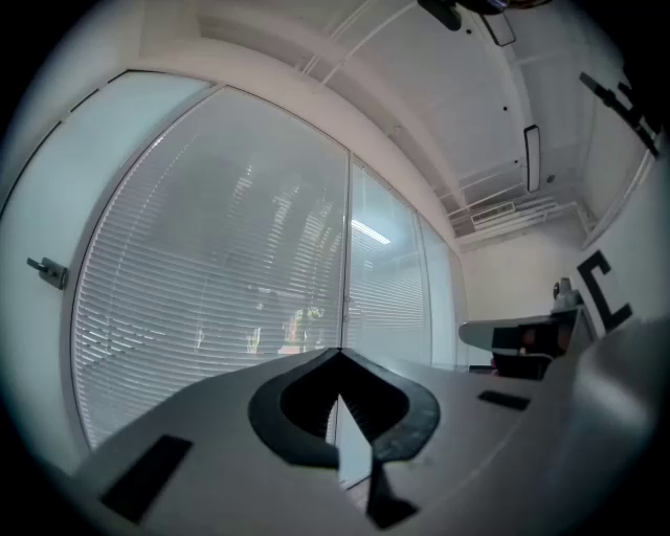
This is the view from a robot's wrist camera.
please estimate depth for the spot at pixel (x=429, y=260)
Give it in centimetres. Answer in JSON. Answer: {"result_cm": 192.5}
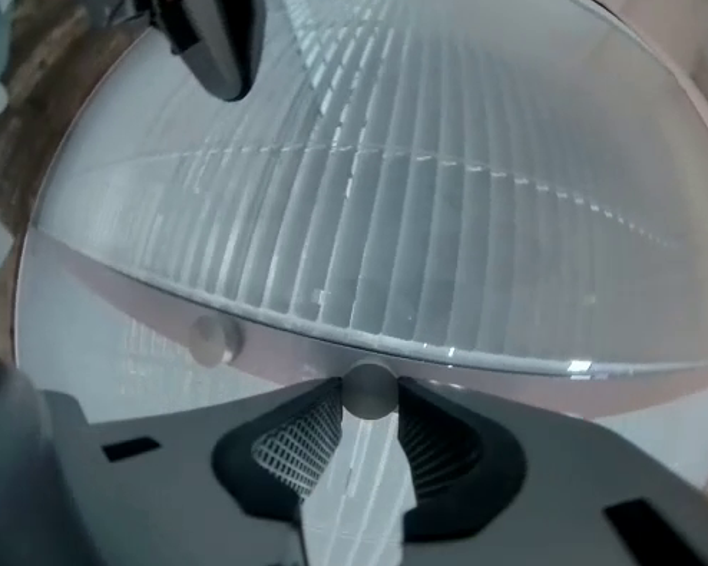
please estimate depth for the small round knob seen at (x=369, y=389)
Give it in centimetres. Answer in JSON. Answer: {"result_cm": 11.5}
